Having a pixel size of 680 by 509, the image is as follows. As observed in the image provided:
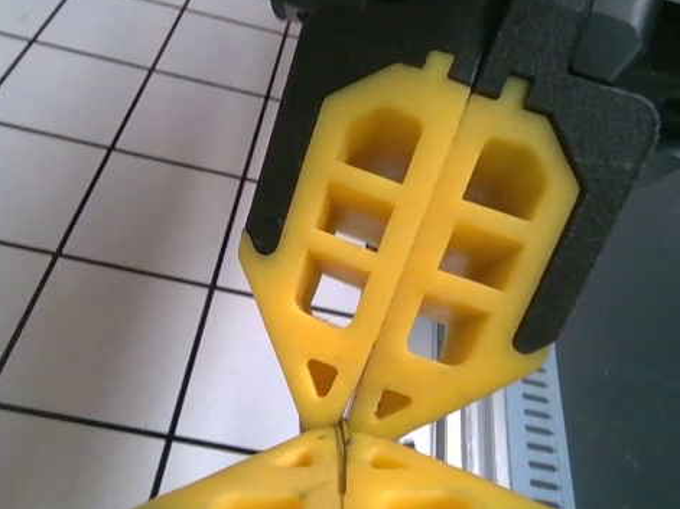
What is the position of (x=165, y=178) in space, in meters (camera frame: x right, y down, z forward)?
(-0.127, -0.056, 0.414)

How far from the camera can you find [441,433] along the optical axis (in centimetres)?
34.6

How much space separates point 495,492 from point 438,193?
4.1cm

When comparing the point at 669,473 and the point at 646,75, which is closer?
the point at 646,75

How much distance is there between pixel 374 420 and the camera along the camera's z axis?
0.300 ft

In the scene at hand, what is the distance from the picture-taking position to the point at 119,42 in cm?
49.1

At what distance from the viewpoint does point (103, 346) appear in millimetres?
330

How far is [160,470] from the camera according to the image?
29.8cm

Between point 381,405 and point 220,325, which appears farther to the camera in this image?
point 220,325

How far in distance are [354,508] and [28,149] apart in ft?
1.37

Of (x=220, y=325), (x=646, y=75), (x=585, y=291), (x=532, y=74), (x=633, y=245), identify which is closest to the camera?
(x=532, y=74)

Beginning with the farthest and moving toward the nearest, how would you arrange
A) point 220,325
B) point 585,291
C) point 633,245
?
1. point 633,245
2. point 585,291
3. point 220,325

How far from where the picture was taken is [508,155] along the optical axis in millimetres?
85

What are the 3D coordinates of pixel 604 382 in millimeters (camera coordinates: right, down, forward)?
(181, 88, 394)

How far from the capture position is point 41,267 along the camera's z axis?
35.0 centimetres

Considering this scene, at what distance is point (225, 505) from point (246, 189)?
1.204 ft

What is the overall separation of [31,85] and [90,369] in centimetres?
25.1

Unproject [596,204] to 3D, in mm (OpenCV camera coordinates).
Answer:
(37, -7, 82)

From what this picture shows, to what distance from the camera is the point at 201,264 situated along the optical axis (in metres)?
0.38

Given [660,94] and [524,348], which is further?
[660,94]

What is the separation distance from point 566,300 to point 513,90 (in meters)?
0.03

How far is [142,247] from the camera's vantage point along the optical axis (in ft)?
1.23

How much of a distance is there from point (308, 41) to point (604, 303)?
415 mm
